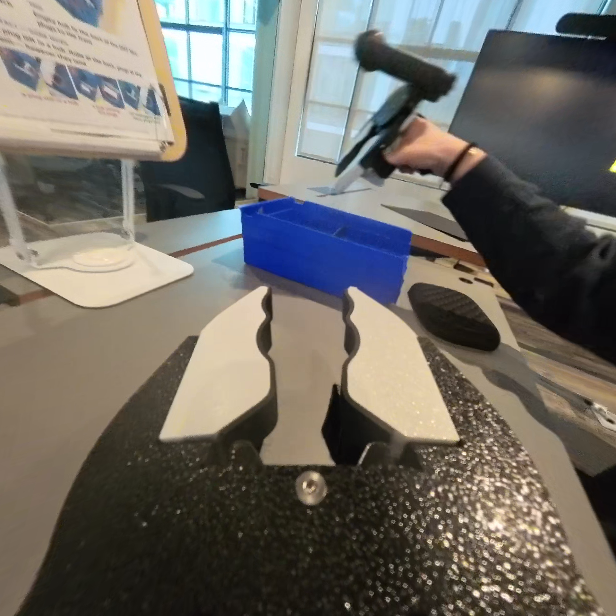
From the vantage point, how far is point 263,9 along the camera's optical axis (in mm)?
3179

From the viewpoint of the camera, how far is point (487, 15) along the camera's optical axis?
2.75 meters

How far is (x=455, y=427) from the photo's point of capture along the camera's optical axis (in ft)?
0.21

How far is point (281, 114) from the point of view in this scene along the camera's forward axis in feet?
12.40

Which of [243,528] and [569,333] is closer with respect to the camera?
[243,528]

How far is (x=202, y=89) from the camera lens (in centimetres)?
431.1

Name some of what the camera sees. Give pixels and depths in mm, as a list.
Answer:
- blue bin (325, 246): 403 mm
- dark monitor (546, 113): 1920 mm
- black chair (190, 173): 1146 mm

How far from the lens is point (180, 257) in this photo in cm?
46.0

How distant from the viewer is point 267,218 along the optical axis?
420mm

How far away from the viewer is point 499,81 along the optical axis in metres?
1.95

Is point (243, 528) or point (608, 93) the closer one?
point (243, 528)

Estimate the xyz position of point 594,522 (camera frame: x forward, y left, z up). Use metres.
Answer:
(0.208, -0.230, -0.172)

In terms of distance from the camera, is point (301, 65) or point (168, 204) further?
point (301, 65)

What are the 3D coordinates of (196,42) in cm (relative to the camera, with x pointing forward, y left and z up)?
(407.2, 176.2, 418.3)

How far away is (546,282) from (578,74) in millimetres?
2659

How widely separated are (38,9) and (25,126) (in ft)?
0.41

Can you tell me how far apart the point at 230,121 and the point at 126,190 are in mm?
4043

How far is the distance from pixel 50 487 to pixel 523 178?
2998mm
